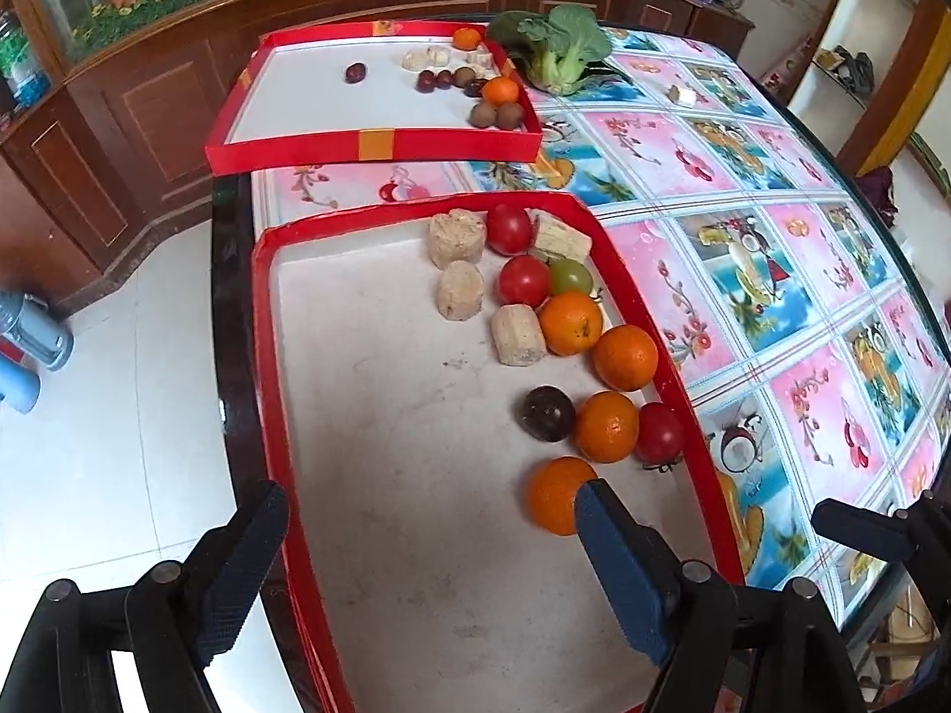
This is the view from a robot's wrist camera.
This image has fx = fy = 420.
Q1. Is the green leafy vegetable supposed to come closer to the camera or go farther from the camera to get to the dark plum?
A1. closer

Q2. Down or up: in the picture, where is the dark plum compared with the green leafy vegetable?
A2. down

Q3. When the dark plum is moved to the green tomato at (570, 275), is the motion up or down in the image?
A3. up

Q4. Is the dark plum too wide for the fingers, given they open to 4.5 centimeters? Reply YES or NO.
A4. NO

